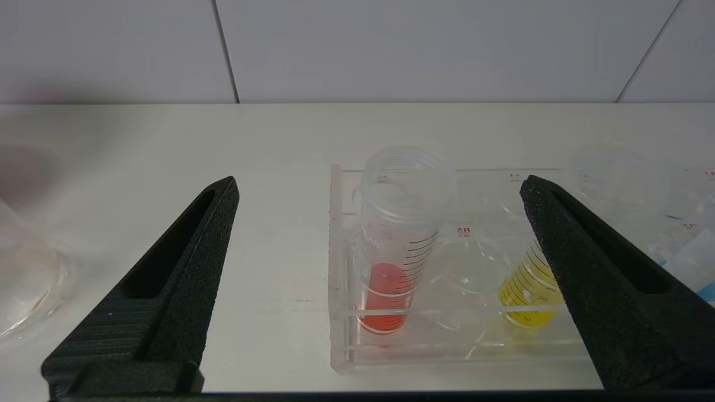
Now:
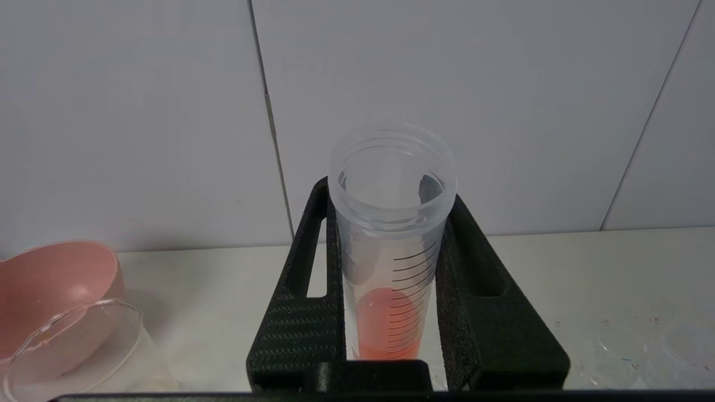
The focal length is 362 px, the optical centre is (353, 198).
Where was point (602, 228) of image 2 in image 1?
[618, 100]
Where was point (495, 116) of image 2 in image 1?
out of view
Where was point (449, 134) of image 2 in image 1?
out of view
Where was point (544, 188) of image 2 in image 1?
[563, 35]
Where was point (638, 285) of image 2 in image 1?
[658, 161]
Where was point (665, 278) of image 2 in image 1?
[690, 155]
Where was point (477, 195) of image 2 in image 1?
[476, 39]
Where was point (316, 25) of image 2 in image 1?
out of view
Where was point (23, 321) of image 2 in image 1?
out of view
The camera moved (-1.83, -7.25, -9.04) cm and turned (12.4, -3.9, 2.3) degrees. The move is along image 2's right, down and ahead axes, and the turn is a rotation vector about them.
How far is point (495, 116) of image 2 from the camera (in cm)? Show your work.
Match in image 1: out of view, so can't triangulate
Depth ~ 37.6 cm
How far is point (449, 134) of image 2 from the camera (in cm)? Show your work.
Match in image 1: out of view, so can't triangulate
Depth ~ 38.9 cm
